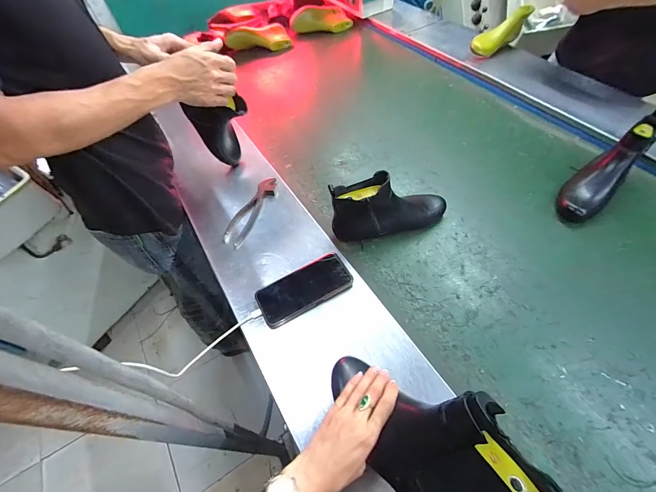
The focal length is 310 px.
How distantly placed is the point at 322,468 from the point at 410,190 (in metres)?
0.591

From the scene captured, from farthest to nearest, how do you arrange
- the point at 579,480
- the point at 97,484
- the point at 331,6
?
the point at 331,6, the point at 97,484, the point at 579,480

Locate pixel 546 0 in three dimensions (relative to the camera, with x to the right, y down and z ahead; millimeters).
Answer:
(948, -1063, 1303)

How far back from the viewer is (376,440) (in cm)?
35.0

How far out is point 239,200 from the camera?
733mm

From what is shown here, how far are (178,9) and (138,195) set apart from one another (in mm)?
795

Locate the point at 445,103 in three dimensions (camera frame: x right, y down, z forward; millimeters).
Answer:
(397, -479, 1021)

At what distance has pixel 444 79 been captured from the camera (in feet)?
3.539

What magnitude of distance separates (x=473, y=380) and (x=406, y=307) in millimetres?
156

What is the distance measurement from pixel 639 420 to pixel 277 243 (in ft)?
2.174

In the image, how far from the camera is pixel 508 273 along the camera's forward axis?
23.30 inches

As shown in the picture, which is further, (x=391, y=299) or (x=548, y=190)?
(x=548, y=190)

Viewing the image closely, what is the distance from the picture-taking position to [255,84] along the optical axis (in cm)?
108.7

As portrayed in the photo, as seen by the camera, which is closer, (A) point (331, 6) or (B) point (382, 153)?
(B) point (382, 153)

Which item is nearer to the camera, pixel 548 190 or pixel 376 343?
pixel 376 343

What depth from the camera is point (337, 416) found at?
36.9 cm

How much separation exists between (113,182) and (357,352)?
53.5cm

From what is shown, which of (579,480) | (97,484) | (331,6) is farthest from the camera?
(331,6)

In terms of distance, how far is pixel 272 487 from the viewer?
31.4 centimetres

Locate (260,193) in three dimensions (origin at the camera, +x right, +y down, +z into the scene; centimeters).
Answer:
(-15.7, -12.2, 72.5)

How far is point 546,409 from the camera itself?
1.475ft

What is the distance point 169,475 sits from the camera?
108.3 centimetres

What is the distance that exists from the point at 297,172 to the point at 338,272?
0.368 meters
